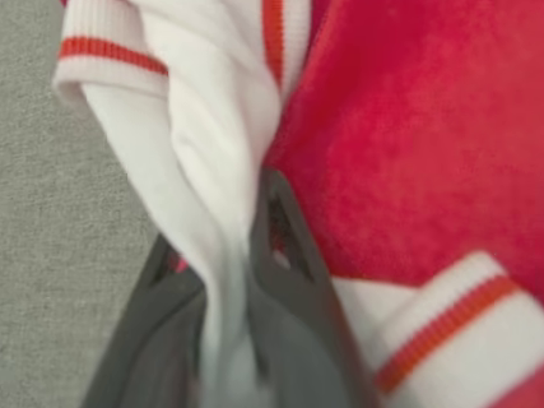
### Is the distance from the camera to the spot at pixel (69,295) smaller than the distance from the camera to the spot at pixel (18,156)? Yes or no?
Yes

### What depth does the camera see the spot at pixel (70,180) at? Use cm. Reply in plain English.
The camera's distance to the spot at pixel (70,180) comes out to 20.5 centimeters.

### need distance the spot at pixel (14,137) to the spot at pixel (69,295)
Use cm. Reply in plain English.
Measured in 3D, the distance from the spot at pixel (14,137) to the spot at pixel (69,295) is 7.6 centimeters.

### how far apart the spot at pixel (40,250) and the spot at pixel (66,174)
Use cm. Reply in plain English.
A straight line from the spot at pixel (40,250) to the spot at pixel (66,174) would be 2.7 centimeters long.

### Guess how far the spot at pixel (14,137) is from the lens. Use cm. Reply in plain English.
The distance from the camera to the spot at pixel (14,137) is 23.1 centimeters.

